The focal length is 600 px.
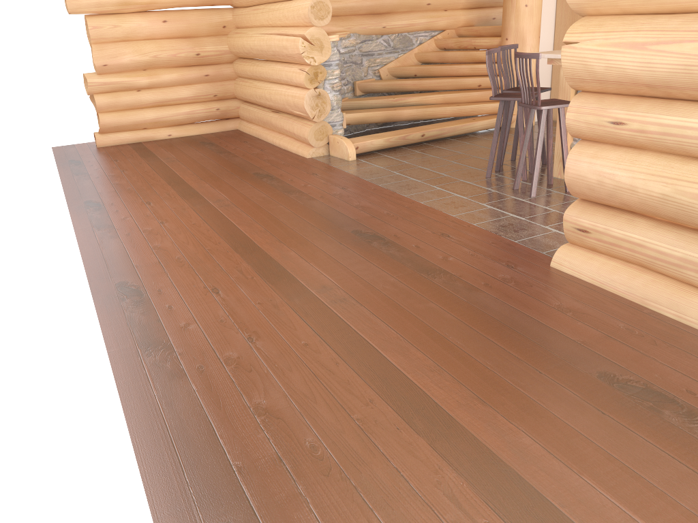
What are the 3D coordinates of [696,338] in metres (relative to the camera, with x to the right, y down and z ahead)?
(1.87, 0.42, 3.25)

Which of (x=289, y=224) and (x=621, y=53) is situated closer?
(x=621, y=53)

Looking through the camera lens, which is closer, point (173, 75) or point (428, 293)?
point (428, 293)

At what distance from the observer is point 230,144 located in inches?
367

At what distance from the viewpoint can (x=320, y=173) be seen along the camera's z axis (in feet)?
23.6

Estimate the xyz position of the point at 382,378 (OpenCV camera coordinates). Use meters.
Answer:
(0.17, 0.60, 3.06)

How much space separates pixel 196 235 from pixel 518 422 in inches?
138

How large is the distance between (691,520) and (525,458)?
602 millimetres

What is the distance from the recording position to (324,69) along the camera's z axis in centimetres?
775

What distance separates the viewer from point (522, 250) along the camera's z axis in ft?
15.0

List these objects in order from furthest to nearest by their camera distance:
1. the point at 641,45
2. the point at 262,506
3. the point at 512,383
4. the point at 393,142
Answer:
the point at 393,142 > the point at 641,45 > the point at 512,383 > the point at 262,506

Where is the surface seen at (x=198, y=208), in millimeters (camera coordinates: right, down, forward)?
(-1526, -543, 6138)

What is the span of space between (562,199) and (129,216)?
4.19 meters

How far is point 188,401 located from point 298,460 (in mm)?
741

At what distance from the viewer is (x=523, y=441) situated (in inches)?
101

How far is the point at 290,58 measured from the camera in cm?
792

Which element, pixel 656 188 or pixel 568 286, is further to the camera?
pixel 568 286

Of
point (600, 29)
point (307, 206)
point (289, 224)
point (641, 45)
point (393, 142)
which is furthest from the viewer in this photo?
point (393, 142)

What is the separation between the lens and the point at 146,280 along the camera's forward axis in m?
4.45

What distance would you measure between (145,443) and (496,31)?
845 centimetres

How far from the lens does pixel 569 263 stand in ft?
13.5

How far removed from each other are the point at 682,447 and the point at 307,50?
637 centimetres

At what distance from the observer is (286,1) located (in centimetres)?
829
